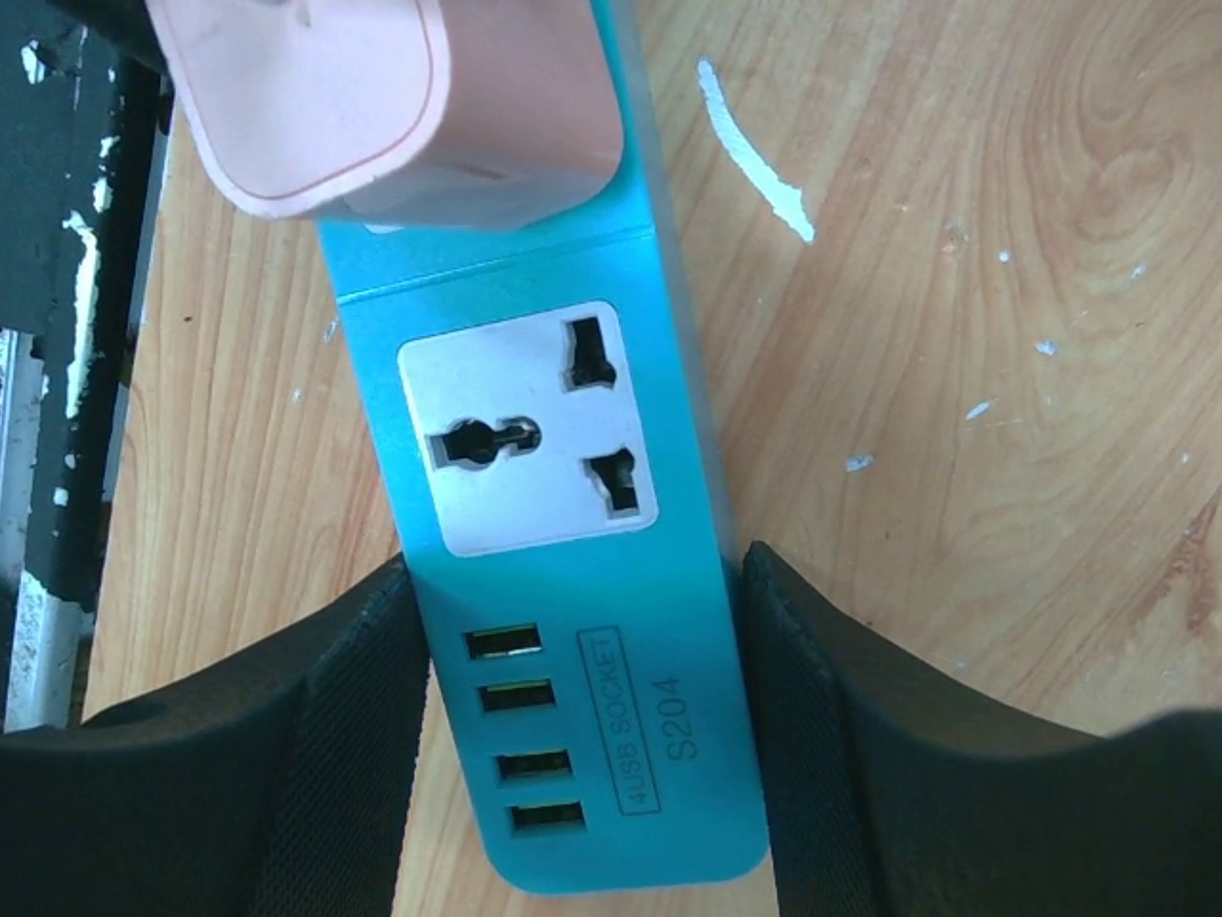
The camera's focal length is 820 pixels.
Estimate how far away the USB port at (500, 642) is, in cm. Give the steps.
Real size: about 1.2 cm
Endpoints: (468, 647), (539, 637)
Size in the image = sqrt((539 - 468)^2 + (647 - 637)^2) = 72 px
Distance from the camera = focal length * real size / size in the image = 820 * 1.2 / 72 = 13.7 cm
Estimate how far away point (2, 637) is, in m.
0.206
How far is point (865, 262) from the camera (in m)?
0.135
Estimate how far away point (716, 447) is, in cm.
14.0
